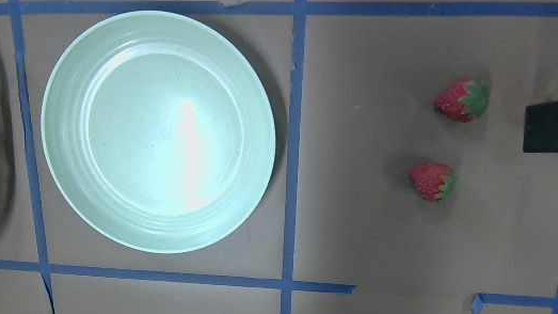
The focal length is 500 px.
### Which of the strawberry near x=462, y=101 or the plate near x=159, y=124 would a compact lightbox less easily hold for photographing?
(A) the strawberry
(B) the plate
(B) the plate

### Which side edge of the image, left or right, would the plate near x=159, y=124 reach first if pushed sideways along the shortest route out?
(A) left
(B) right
(A) left

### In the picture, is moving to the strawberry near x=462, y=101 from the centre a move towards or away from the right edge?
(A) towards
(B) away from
(A) towards

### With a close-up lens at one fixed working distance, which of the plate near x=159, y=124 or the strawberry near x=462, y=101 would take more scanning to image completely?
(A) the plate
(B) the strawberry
(A) the plate

